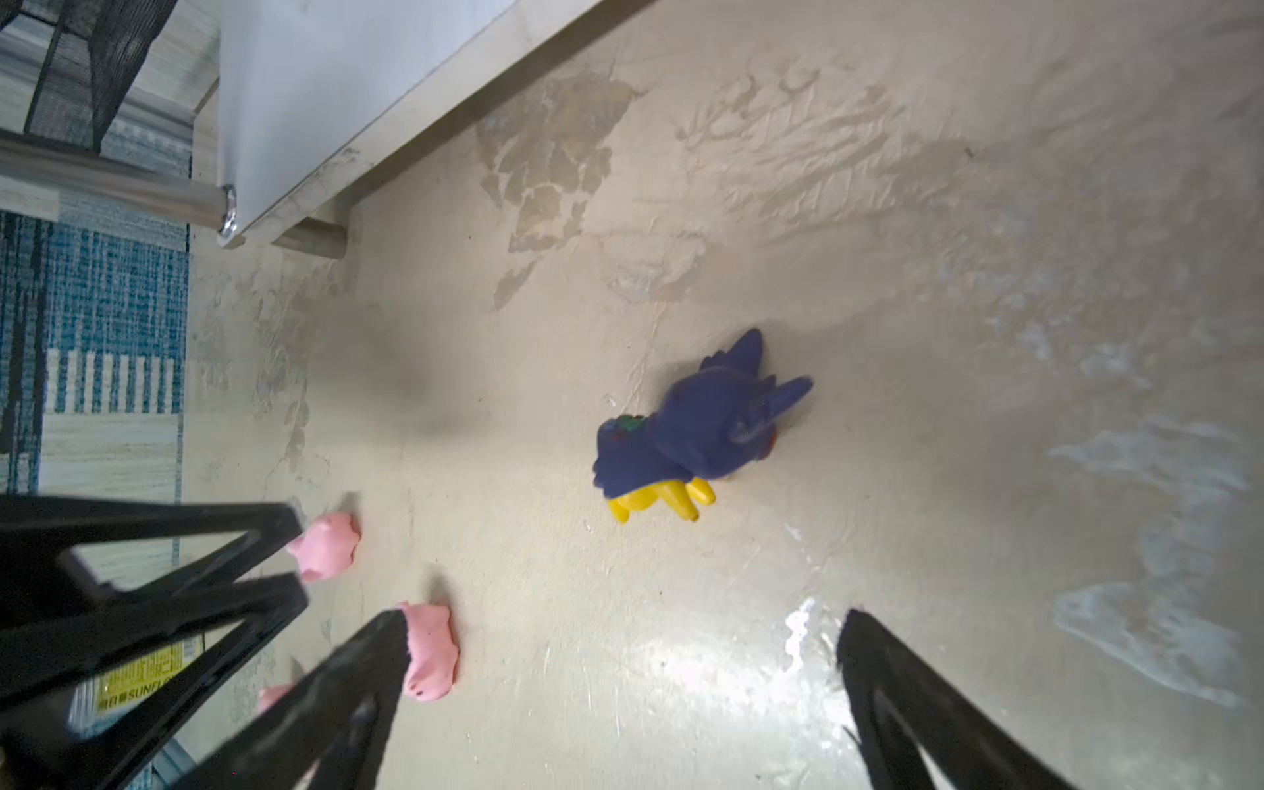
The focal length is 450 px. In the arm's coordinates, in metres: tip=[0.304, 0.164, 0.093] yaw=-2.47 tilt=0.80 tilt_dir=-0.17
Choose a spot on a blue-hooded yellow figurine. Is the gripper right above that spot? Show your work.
Blue-hooded yellow figurine: at (708, 432)
Spot straight below the gripper: (744, 559)
Offset right in the image ≈ 0.002 m
Offset up in the image ≈ 0.042 m
Image right, in the arm's axes = (cos(yaw), sin(yaw)) = (cos(-2.47), sin(-2.47)) = (-0.783, -0.622)
Image up, in the arm's axes = (-sin(yaw), cos(yaw)) = (0.622, -0.783)
Move = offset right × image right + offset up × image up = 0.002 × (-0.783, -0.622) + 0.042 × (0.622, -0.783) = (0.025, -0.034) m
Goal = tip + move = (0.304, 0.164) + (0.025, -0.034) = (0.329, 0.130) m
Length of the move = √(0.025² + (-0.034)²) = 0.042 m
Lined up (within 0.02 m)? 0.042 ≥ 0.02, so no
